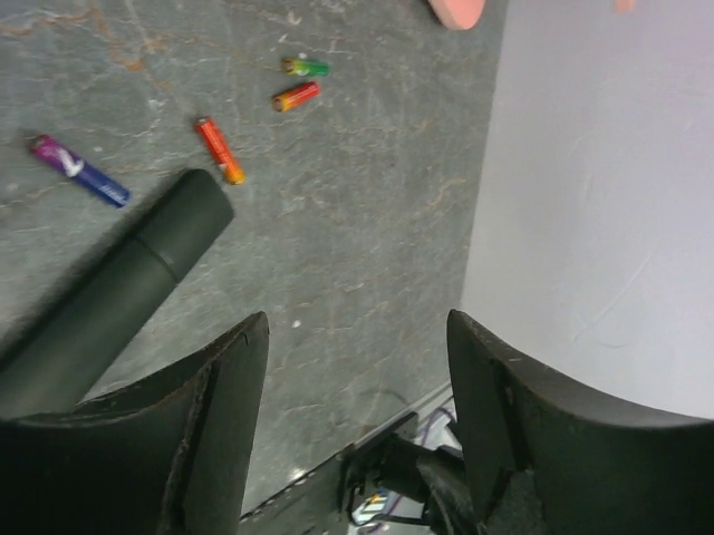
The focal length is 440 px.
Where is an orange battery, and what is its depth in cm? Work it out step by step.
Pixel: (206, 127)
Opposite edges: (201, 119), (239, 183)
Apparent size = sqrt((239 - 201)**2 + (183 - 119)**2) = 74 px
True size ~ 4.3 cm
Distance = focal length * true size / apparent size = 440 * 4.3 / 74 = 25.6 cm
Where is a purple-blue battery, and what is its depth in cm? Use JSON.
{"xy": [56, 155], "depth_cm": 17.9}
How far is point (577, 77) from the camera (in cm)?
70.4
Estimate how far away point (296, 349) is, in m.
0.365
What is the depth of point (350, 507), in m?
0.485
